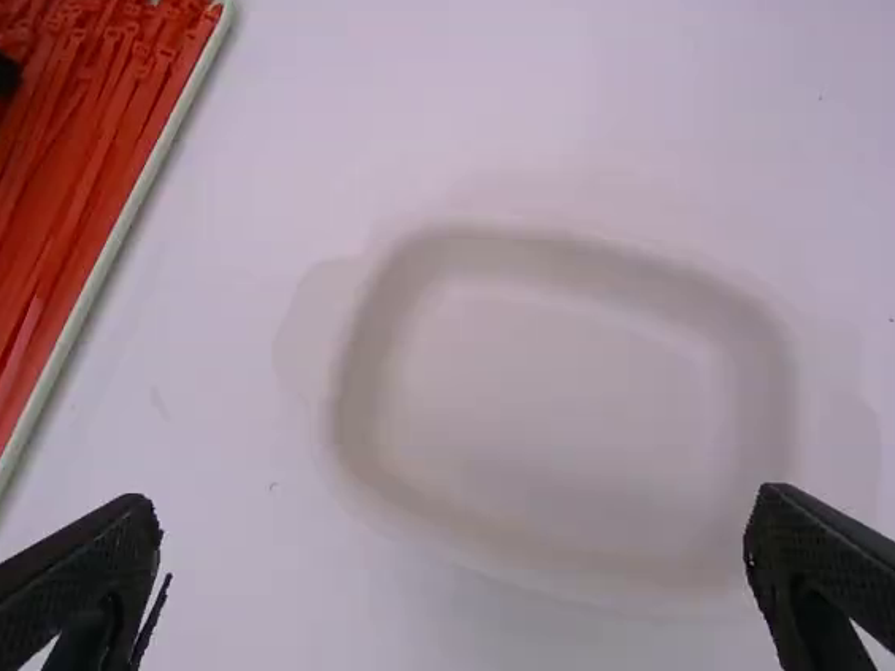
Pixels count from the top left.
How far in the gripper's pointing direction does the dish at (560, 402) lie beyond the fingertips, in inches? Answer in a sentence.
Projected onto the approach axis, the distance from the fingertips to the dish at (560, 402) comes to 6.4in.

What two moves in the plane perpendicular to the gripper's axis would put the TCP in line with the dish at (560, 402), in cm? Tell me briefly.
Move 4.8cm to the right and 9.3cm down.

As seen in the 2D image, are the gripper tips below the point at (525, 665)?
No.

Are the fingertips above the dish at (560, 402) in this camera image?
No.

